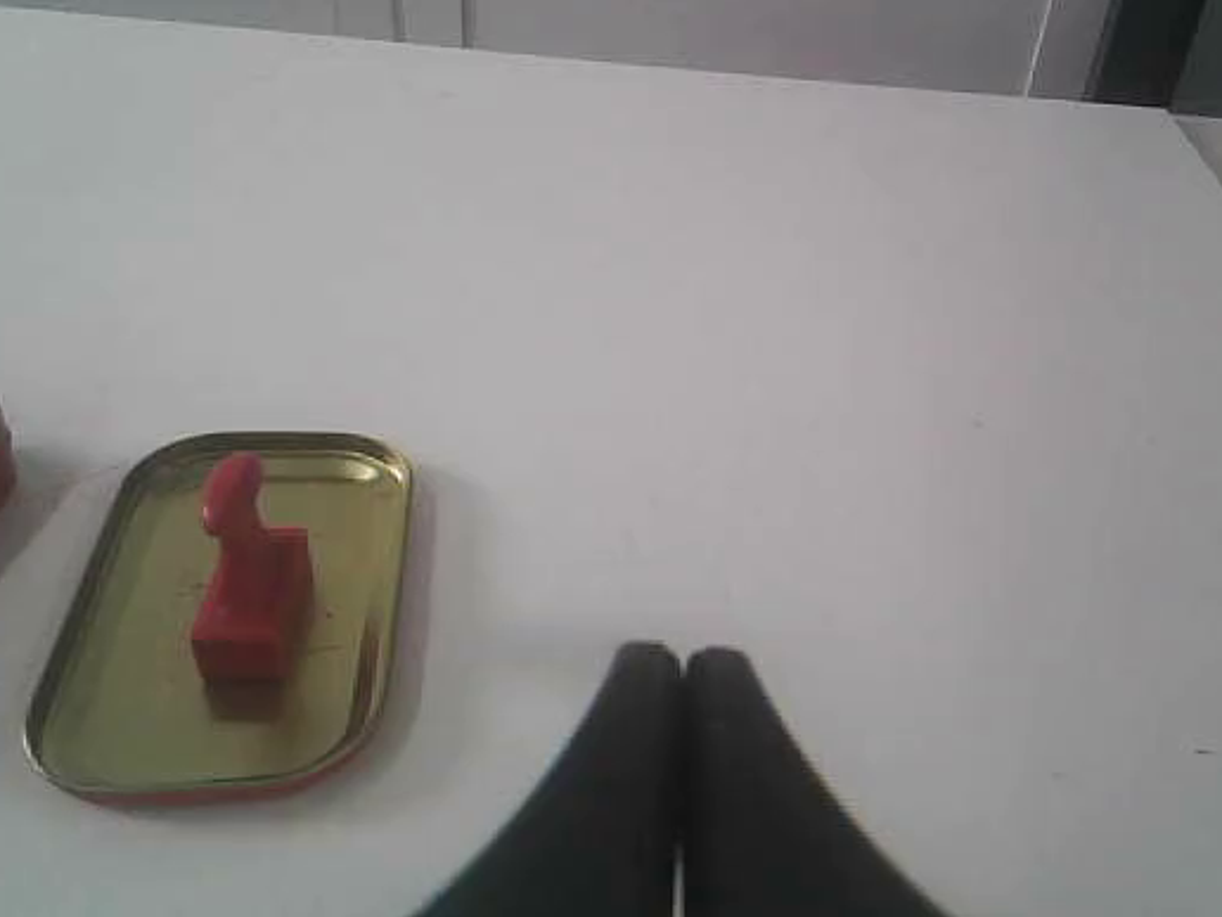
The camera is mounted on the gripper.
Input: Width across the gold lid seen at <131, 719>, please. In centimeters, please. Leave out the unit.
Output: 9.4
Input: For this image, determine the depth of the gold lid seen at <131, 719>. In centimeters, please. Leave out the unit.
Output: 31.0
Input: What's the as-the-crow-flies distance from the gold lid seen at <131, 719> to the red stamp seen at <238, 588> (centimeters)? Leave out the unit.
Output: 4.2
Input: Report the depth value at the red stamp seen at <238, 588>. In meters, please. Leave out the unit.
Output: 0.319
